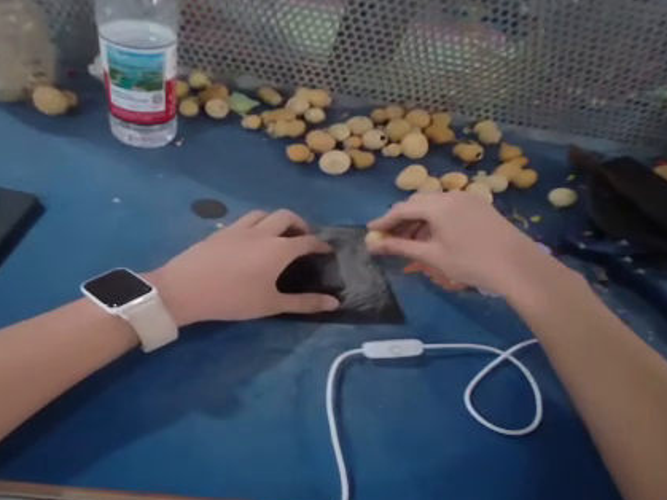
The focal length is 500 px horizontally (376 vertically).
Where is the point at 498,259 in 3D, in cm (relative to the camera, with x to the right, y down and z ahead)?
(11.3, 1.2, 36.9)

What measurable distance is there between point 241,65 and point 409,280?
2.541 feet

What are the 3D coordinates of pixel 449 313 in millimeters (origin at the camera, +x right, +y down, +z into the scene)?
(92, 70, 413)

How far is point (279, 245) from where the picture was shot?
360 millimetres

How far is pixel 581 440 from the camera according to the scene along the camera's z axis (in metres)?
0.351

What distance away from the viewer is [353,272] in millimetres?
424

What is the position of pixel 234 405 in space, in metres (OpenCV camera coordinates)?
(-0.065, 0.135, 0.305)

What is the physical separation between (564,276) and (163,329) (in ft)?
0.883

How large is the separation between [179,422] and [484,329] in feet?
0.838

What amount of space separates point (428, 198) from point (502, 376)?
0.192 metres

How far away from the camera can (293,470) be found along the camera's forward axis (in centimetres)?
28.3

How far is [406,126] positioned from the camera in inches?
23.48

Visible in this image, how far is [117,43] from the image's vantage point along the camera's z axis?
405 mm

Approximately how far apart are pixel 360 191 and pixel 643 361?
0.305 metres

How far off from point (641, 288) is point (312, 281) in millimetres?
317

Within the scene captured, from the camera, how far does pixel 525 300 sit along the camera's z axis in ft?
1.163

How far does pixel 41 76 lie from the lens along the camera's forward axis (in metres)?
0.504

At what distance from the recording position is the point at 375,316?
39.1cm
